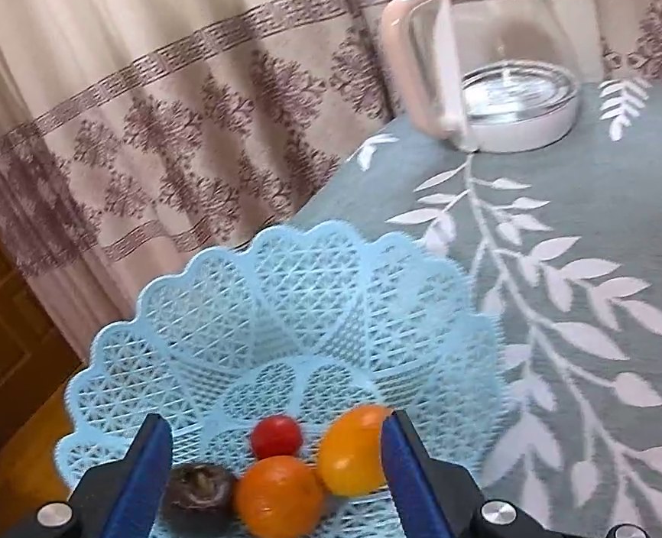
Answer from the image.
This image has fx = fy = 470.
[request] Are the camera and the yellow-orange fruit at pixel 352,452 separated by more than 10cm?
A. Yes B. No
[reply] A.
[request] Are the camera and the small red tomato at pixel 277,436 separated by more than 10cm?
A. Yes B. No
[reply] A.
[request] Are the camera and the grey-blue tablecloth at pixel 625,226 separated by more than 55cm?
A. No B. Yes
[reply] A.
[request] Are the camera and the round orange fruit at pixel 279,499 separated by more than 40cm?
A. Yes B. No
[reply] B.
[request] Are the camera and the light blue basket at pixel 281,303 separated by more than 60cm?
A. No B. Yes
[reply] A.
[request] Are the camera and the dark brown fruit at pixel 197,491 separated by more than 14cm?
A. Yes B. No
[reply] A.
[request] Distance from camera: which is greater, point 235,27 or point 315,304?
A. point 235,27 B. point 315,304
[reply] A.
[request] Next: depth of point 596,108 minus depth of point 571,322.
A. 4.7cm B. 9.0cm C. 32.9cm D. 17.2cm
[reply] D.
